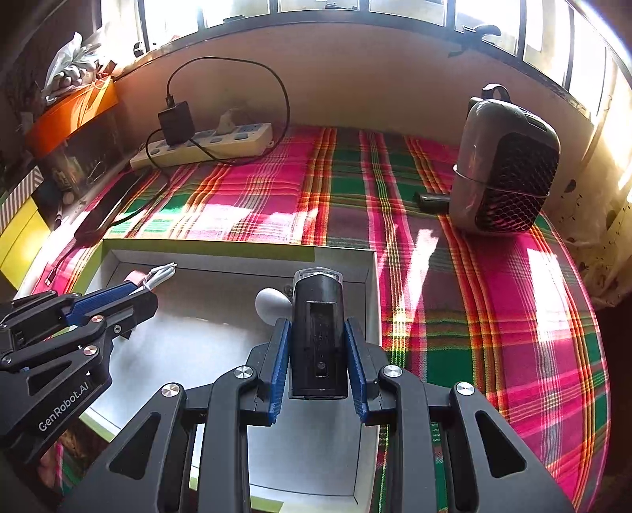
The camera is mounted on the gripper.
which one closer to camera, the point at [321, 65] or the point at [474, 344]?
Answer: The point at [474, 344]
How far is the point at [397, 401] from where the picture was taken (m)? No need to be exact.
Answer: 0.06 meters
I wonder if the point at [483, 205] is further away from the camera than the point at [414, 89]. Return a boolean.
Answer: False
